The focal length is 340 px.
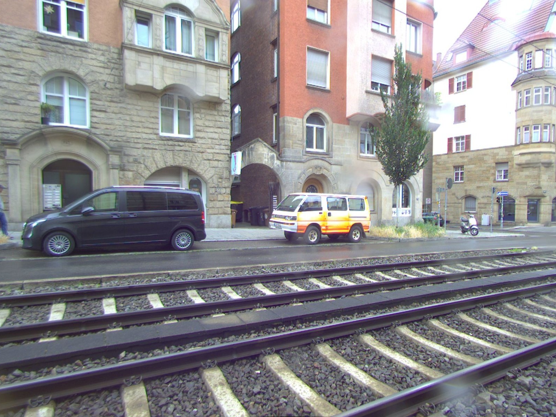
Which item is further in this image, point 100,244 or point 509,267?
point 100,244

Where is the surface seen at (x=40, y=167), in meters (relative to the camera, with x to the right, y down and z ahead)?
(-8.99, -1.50, 13.38)

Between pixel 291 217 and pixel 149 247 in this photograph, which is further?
pixel 291 217

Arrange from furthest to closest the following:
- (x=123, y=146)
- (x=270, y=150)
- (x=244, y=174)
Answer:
(x=244, y=174) → (x=270, y=150) → (x=123, y=146)

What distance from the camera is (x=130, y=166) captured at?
1439 centimetres

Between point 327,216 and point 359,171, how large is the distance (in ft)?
25.6

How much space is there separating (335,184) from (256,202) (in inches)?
192

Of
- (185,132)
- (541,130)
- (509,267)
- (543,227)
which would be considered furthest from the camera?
(541,130)

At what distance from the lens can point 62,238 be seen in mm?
9329

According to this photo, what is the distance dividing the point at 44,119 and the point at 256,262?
1058 cm

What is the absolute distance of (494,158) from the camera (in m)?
34.0

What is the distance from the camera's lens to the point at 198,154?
1572cm

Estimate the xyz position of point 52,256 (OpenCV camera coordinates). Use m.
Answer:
(-5.83, 1.19, 9.13)

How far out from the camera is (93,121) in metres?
13.7

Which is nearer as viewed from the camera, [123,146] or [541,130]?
[123,146]

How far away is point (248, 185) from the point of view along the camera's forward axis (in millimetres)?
21854

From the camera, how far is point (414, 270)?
27.7ft

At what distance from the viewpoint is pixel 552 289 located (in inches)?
260

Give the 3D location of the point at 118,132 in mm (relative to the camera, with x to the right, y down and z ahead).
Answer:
(-6425, -2958, 14142)

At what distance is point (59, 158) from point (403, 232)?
48.8 ft

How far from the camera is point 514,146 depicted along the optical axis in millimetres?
32105

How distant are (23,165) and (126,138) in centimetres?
357

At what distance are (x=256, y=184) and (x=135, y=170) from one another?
774cm
